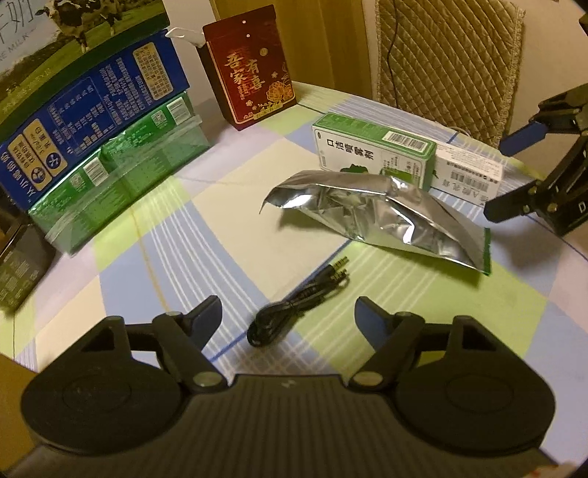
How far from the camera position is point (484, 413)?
39mm

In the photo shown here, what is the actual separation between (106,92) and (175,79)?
0.090 metres

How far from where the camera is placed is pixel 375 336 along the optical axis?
0.356 ft

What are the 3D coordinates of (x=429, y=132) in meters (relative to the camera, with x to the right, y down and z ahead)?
(0.176, -0.128, 0.296)

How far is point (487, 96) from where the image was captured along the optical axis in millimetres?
484

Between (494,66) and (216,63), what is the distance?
623mm

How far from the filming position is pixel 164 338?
0.078 meters

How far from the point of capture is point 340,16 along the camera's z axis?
0.596m

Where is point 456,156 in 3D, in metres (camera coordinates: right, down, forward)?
(0.152, -0.070, 0.207)

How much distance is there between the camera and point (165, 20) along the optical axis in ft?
0.735

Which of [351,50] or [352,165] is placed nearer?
[352,165]

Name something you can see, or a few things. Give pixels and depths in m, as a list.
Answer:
- foil bag (386, 217): 0.177 m

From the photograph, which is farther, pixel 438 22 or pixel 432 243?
pixel 438 22

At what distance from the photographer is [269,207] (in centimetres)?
26.9

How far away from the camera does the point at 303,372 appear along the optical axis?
16.8 centimetres

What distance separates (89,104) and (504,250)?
448mm

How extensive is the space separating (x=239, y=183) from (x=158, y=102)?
0.151 metres

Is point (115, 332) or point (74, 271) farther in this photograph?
point (74, 271)
